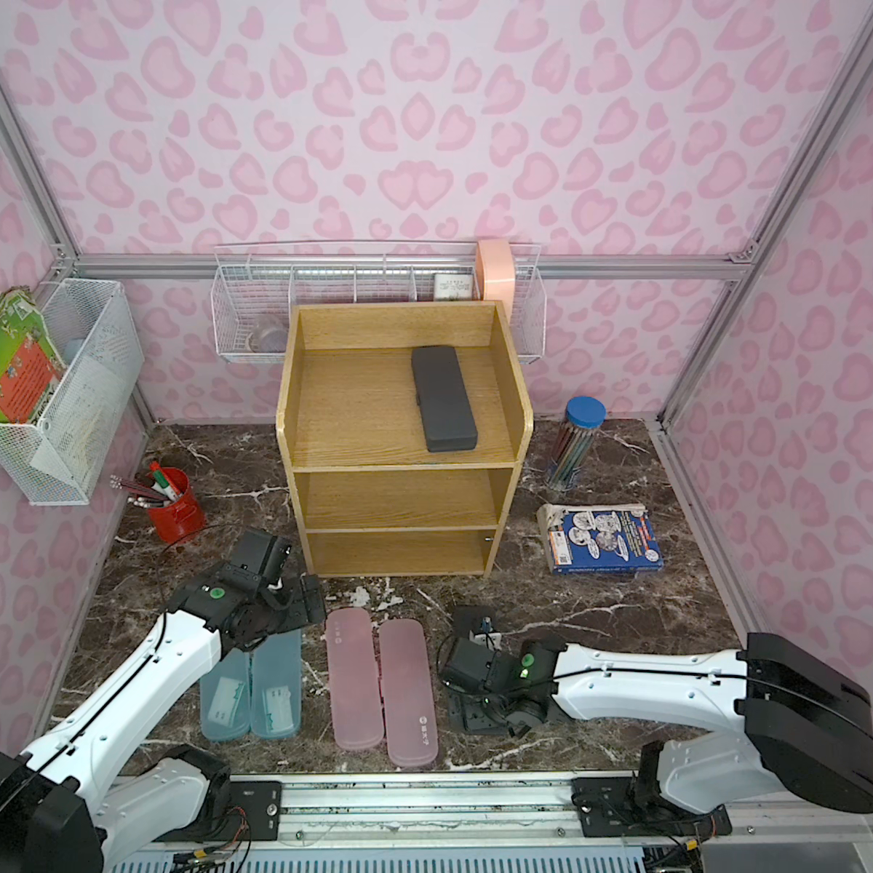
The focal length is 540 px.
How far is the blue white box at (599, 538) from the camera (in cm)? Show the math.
Real size ≈ 21.6 cm
Endpoints: (540, 538), (658, 538)
Size in the image = 658 − 540 = 118 px
Distance = focal length × real size ÷ size in the image = 540 × 21.6 ÷ 118 = 98.8 cm
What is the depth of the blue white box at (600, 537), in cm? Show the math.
Real size ≈ 13.6 cm
Endpoints: (600, 502), (600, 572)
Size in the image = 572 − 502 = 70 px
Distance = focal length × real size ÷ size in the image = 540 × 13.6 ÷ 70 = 104.9 cm
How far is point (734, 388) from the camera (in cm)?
106.7
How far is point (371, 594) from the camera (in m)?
0.967
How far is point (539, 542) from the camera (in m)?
1.028
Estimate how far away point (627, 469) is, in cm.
114.5
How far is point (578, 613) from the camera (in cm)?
93.6
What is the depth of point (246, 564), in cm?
64.0
